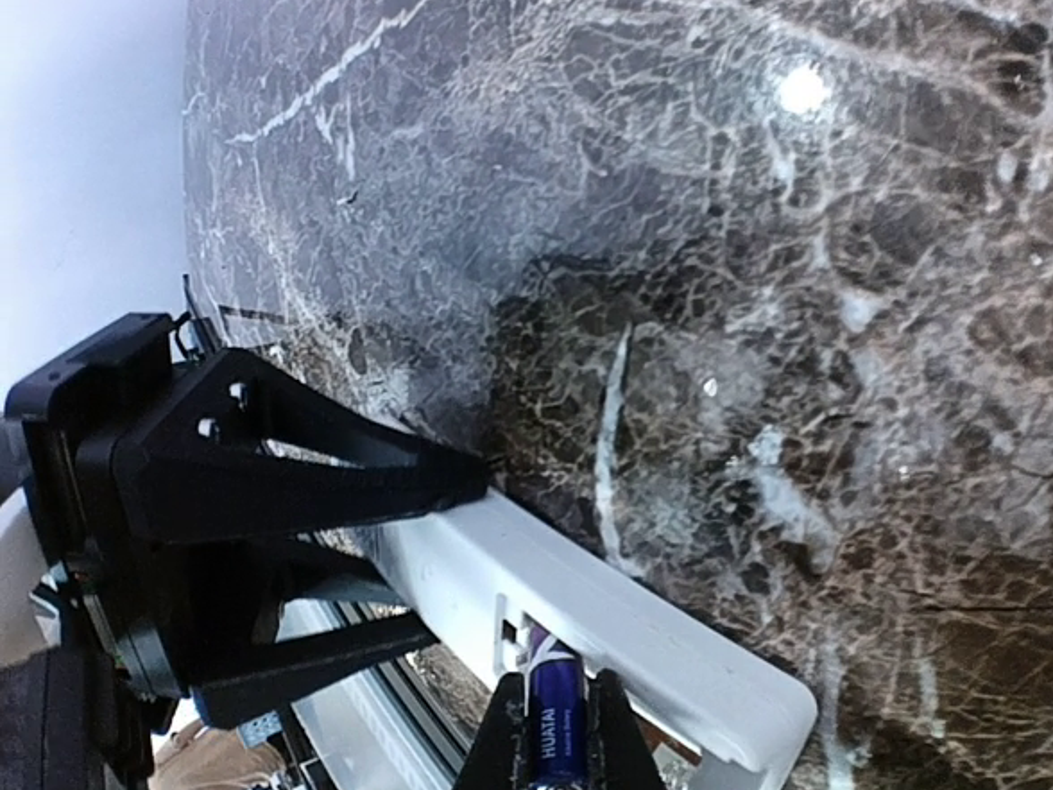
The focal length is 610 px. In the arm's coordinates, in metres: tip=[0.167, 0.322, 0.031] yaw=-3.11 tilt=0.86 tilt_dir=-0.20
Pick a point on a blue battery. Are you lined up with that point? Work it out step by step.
Blue battery: at (559, 781)
Where the gripper would land if it went straight down: (558, 696)
Error right in the image ≈ 0.015 m
Error up in the image ≈ 0.000 m
Image right, in the arm's axes = (cos(yaw), sin(yaw)) = (cos(-3.11), sin(-3.11)) = (-1.000, -0.032)
Image up, in the arm's axes = (-sin(yaw), cos(yaw)) = (0.032, -1.000)
Move = error right × image right + error up × image up = 0.015 × (-1.000, -0.032) + 0.000 × (0.032, -1.000) = (-0.015, 0.000) m
New position = tip + move = (0.167, 0.322) + (-0.015, 0.000) = (0.152, 0.322) m
Length of the move = √((-0.015)² + 0.000²) = 0.015 m
Lined up (within 0.02 m)? 0.015 < 0.02, so yes
